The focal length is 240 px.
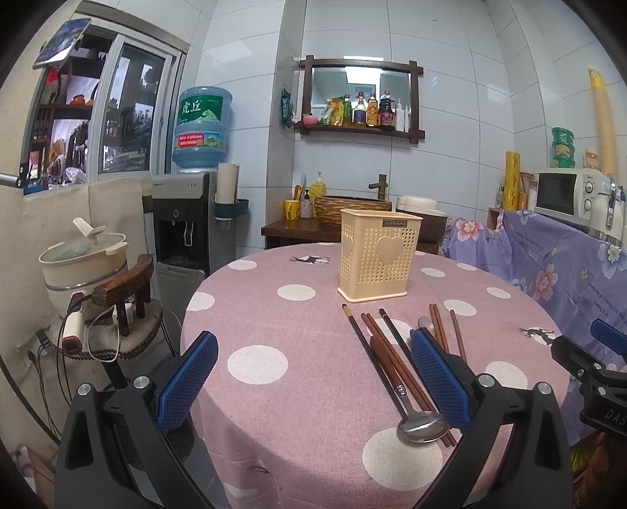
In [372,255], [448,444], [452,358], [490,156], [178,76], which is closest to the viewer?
[452,358]

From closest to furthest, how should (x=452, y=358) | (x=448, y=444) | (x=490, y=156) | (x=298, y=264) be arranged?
(x=452, y=358) → (x=448, y=444) → (x=298, y=264) → (x=490, y=156)

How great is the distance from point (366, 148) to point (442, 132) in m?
0.51

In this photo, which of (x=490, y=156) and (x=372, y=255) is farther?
(x=490, y=156)

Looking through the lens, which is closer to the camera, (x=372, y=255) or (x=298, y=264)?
(x=372, y=255)

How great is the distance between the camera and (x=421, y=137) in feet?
3.85

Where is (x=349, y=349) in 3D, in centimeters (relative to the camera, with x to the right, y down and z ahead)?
(4.5, 11.1, 29.2)

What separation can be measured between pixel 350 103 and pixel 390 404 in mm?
1451

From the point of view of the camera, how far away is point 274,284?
1.564ft

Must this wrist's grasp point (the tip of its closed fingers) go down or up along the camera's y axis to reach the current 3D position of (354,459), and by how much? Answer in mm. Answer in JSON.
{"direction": "down", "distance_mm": 124}

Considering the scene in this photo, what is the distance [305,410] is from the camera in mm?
197

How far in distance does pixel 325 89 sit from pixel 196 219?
1.12 meters

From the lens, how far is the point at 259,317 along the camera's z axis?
354 millimetres

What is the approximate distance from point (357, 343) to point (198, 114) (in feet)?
3.41

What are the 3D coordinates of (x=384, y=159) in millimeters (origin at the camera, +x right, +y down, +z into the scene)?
(418, -615, 1294)

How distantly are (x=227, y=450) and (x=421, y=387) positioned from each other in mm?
207

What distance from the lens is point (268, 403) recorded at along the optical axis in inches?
7.95

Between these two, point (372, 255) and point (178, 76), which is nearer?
point (372, 255)

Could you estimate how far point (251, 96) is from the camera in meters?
0.95

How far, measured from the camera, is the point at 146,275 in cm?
46.5

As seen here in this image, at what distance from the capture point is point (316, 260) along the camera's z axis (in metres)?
0.63

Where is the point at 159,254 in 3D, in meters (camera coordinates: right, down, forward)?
(-0.731, -0.037, 0.969)

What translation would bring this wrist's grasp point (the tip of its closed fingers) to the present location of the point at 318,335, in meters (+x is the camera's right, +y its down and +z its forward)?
(0.006, 0.066, 0.189)

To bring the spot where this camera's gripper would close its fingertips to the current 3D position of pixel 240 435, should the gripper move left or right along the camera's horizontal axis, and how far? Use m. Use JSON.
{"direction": "left", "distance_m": 0.064}

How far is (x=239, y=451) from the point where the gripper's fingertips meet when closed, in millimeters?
139

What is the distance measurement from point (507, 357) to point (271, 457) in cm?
33.3

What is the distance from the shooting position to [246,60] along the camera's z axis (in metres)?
0.88
